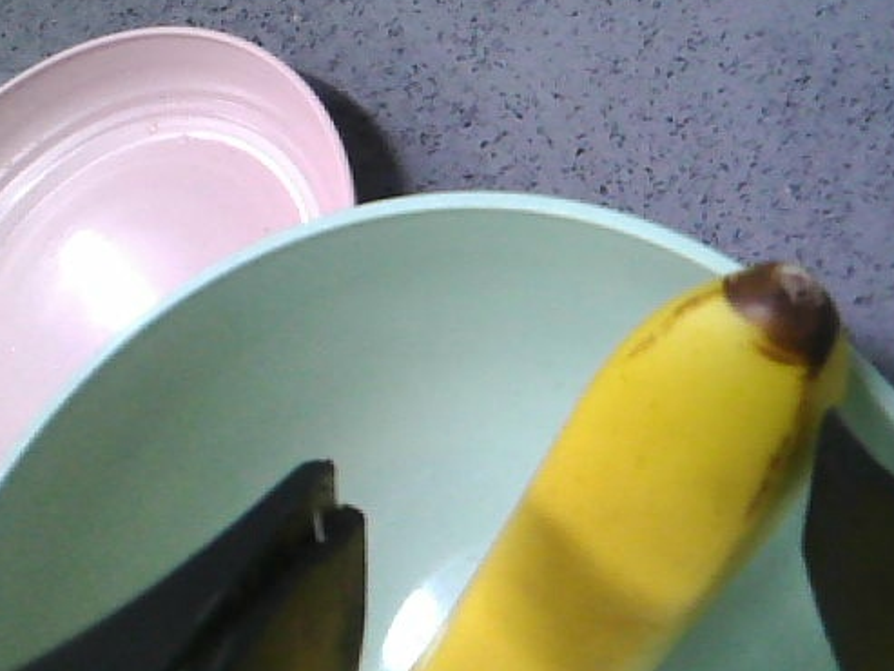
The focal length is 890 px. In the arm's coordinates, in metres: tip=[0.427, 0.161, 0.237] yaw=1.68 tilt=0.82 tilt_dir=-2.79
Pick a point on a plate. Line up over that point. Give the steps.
Plate: pixel (149, 151)
Where the gripper would land: (619, 543)
Error right in the picture ~ -0.183 m
Error up in the picture ~ 0.156 m
Picture right, in the arm's axes = (cos(yaw), sin(yaw)) = (cos(1.68), sin(1.68)) = (-0.109, 0.994)
Picture up, in the arm's axes = (-sin(yaw), cos(yaw)) = (-0.994, -0.109)
Move = error right * picture right + error up * picture up = -0.183 * (-0.109, 0.994) + 0.156 * (-0.994, -0.109) = (-0.135, -0.199) m
Target = tip + move = (0.427, 0.161) + (-0.135, -0.199) = (0.292, -0.038) m
Length of the move = sqrt((-0.135)**2 + (-0.199)**2) = 0.240 m
Lined up to begin with (within 0.02 m)? 0.240 >= 0.02, so no
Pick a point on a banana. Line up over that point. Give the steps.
Banana: pixel (671, 468)
Where the gripper would land: (619, 543)
Error right in the picture ~ 0.010 m
Error up in the picture ~ 0.009 m
Picture right, in the arm's axes = (cos(yaw), sin(yaw)) = (cos(1.68), sin(1.68)) = (-0.109, 0.994)
Picture up, in the arm's axes = (-sin(yaw), cos(yaw)) = (-0.994, -0.109)
Move = error right * picture right + error up * picture up = 0.010 * (-0.109, 0.994) + 0.009 * (-0.994, -0.109) = (-0.010, 0.009) m
Target = tip + move = (0.427, 0.161) + (-0.010, 0.009) = (0.417, 0.170) m
Length of the move = sqrt((-0.010)**2 + 0.009**2) = 0.013 m
Lined up to begin with (within 0.02 m)? 0.013 < 0.02, so yes
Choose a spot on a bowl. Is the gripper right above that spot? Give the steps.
Bowl: pixel (414, 340)
Where the gripper would land: (619, 543)
Error right in the picture ~ -0.053 m
Error up in the picture ~ 0.051 m
Picture right, in the arm's axes = (cos(yaw), sin(yaw)) = (cos(1.68), sin(1.68)) = (-0.109, 0.994)
Picture up, in the arm's axes = (-sin(yaw), cos(yaw)) = (-0.994, -0.109)
Move = error right * picture right + error up * picture up = -0.053 * (-0.109, 0.994) + 0.051 * (-0.994, -0.109) = (-0.045, -0.058) m
Target = tip + move = (0.427, 0.161) + (-0.045, -0.058) = (0.382, 0.103) m
Length of the move = sqrt((-0.045)**2 + (-0.058)**2) = 0.073 m
Lined up (within 0.02 m)? 0.073 >= 0.02, so no
